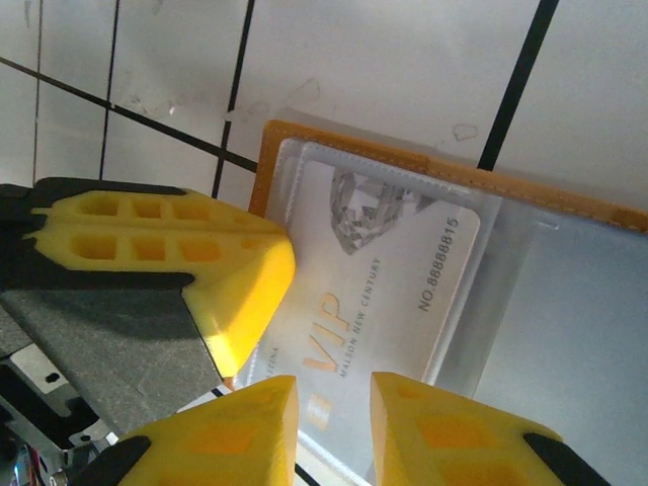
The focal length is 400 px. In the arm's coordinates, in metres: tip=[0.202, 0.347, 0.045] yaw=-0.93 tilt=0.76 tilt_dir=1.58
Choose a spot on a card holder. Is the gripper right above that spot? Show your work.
Card holder: at (426, 240)
Where the gripper would land: (380, 368)
Offset right in the picture ~ 0.013 m
Offset up in the picture ~ 0.036 m
Picture right, in the arm's axes = (cos(yaw), sin(yaw)) = (cos(-0.93), sin(-0.93)) = (0.598, -0.802)
Picture up, in the arm's axes = (-sin(yaw), cos(yaw)) = (0.802, 0.598)
Move = offset right * picture right + offset up * picture up = 0.013 * (0.598, -0.802) + 0.036 * (0.802, 0.598) = (0.037, 0.011) m
Target = tip + move = (0.202, 0.347) + (0.037, 0.011) = (0.239, 0.358) m
Distance to move = sqrt(0.037**2 + 0.011**2) = 0.039 m
Lined up (within 0.02 m)? 0.039 >= 0.02, so no
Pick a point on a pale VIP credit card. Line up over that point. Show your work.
Pale VIP credit card: at (383, 248)
Where the gripper would land: (380, 368)
Offset right in the picture ~ 0.002 m
Offset up in the picture ~ 0.034 m
Picture right, in the arm's axes = (cos(yaw), sin(yaw)) = (cos(-0.93), sin(-0.93)) = (0.598, -0.802)
Picture up, in the arm's axes = (-sin(yaw), cos(yaw)) = (0.802, 0.598)
Move = offset right * picture right + offset up * picture up = 0.002 * (0.598, -0.802) + 0.034 * (0.802, 0.598) = (0.028, 0.019) m
Target = tip + move = (0.202, 0.347) + (0.028, 0.019) = (0.230, 0.366) m
Distance to move = sqrt(0.028**2 + 0.019**2) = 0.034 m
Lined up to begin with (within 0.02 m)? 0.034 >= 0.02, so no
